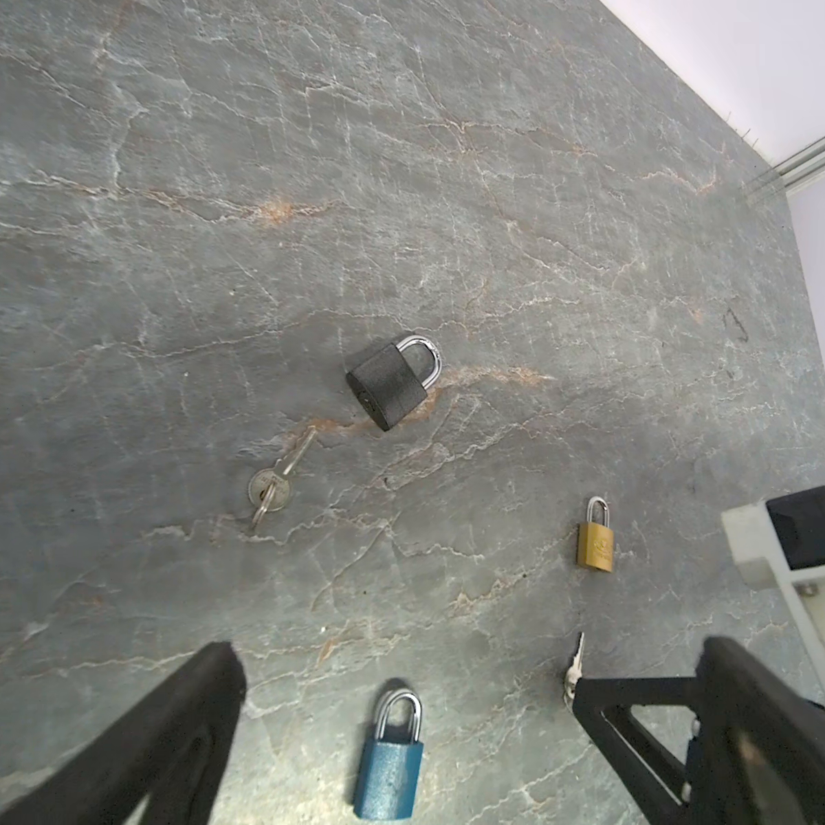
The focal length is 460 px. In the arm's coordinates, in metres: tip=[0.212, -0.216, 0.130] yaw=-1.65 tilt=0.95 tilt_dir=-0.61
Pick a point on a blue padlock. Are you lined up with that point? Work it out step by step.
Blue padlock: at (389, 766)
Going straight down, the gripper lands at: (283, 623)
Offset right in the picture ≈ 0.044 m
Offset up in the picture ≈ -0.052 m
Picture right, in the arm's axes = (cos(yaw), sin(yaw)) = (cos(-1.65), sin(-1.65)) = (-0.079, -0.997)
Picture up, in the arm's axes = (-sin(yaw), cos(yaw)) = (0.997, -0.079)
Move = offset right * picture right + offset up * picture up = 0.044 * (-0.079, -0.997) + (-0.052) * (0.997, -0.079) = (-0.055, -0.040) m
Goal = tip + move = (0.212, -0.216) + (-0.055, -0.040) = (0.157, -0.256) m
Distance to move = sqrt((-0.055)^2 + (-0.040)^2) = 0.068 m
Lined up (within 0.02 m)? 0.068 >= 0.02, so no
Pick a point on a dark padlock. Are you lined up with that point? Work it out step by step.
Dark padlock: at (389, 390)
Going straight down, the gripper lands at: (283, 623)
Offset right in the picture ≈ 0.035 m
Offset up in the picture ≈ 0.095 m
Picture right, in the arm's axes = (cos(yaw), sin(yaw)) = (cos(-1.65), sin(-1.65)) = (-0.079, -0.997)
Picture up, in the arm's axes = (-sin(yaw), cos(yaw)) = (0.997, -0.079)
Move = offset right * picture right + offset up * picture up = 0.035 * (-0.079, -0.997) + 0.095 * (0.997, -0.079) = (0.092, -0.042) m
Goal = tip + move = (0.212, -0.216) + (0.092, -0.042) = (0.304, -0.258) m
Distance to move = sqrt(0.092^2 + (-0.042)^2) = 0.101 m
Lined up (within 0.02 m)? 0.101 >= 0.02, so no
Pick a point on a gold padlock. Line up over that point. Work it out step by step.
Gold padlock: at (595, 534)
Going straight down, the gripper lands at: (283, 623)
Offset right in the picture ≈ 0.177 m
Offset up in the picture ≈ 0.037 m
Picture right, in the arm's axes = (cos(yaw), sin(yaw)) = (cos(-1.65), sin(-1.65)) = (-0.079, -0.997)
Picture up, in the arm's axes = (-sin(yaw), cos(yaw)) = (0.997, -0.079)
Move = offset right * picture right + offset up * picture up = 0.177 * (-0.079, -0.997) + 0.037 * (0.997, -0.079) = (0.023, -0.179) m
Goal = tip + move = (0.212, -0.216) + (0.023, -0.179) = (0.235, -0.395) m
Distance to move = sqrt(0.023^2 + (-0.179)^2) = 0.180 m
Already lined up (within 0.02 m)? 0.180 >= 0.02, so no
